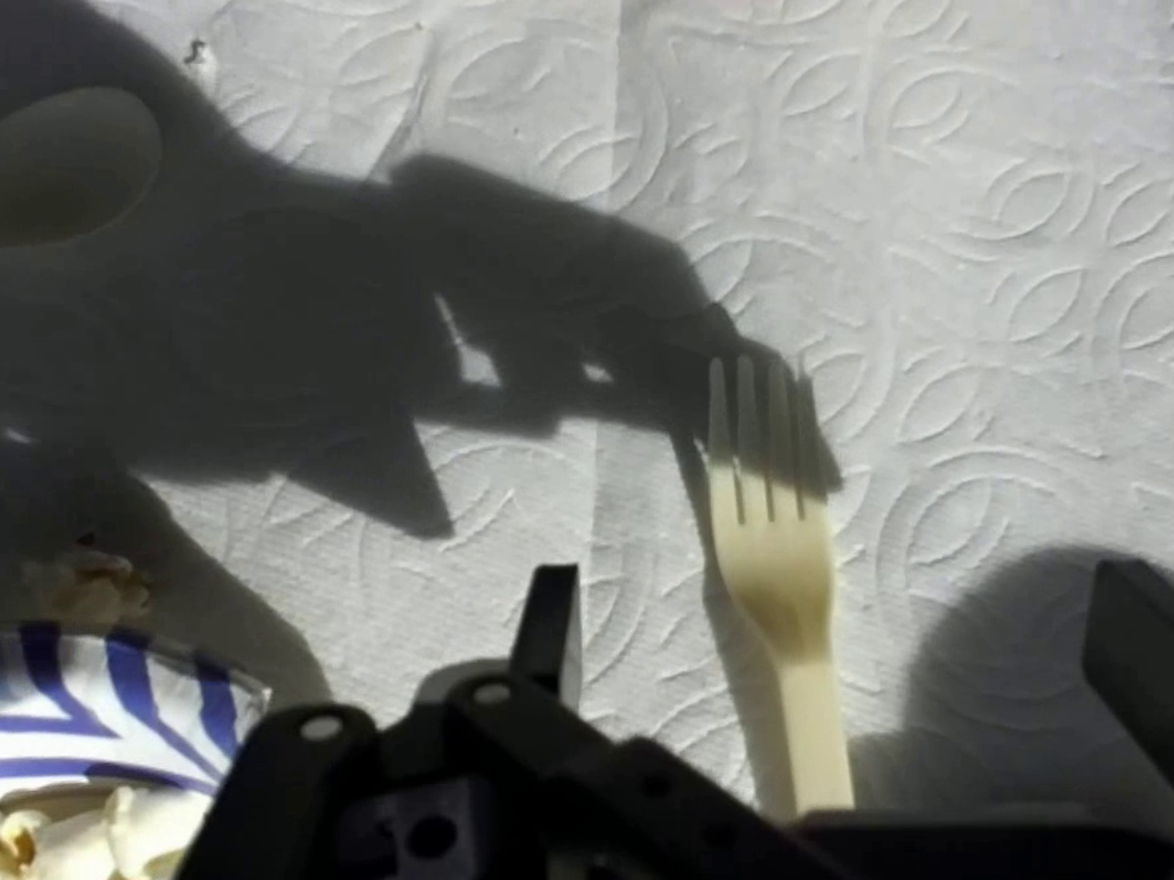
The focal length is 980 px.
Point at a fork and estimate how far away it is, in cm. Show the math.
Pixel: (763, 470)
Opposite edges: (729, 591), (833, 577)
Size in the image = √((833 − 729)² + (591 − 577)²) = 105 px
Actual size ≈ 2.1 cm
Depth = focal length × actual size ÷ size in the image = 980 × 2.1 ÷ 105 = 19.6 cm
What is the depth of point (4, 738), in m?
0.152
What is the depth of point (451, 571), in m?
0.193
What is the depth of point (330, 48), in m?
0.227
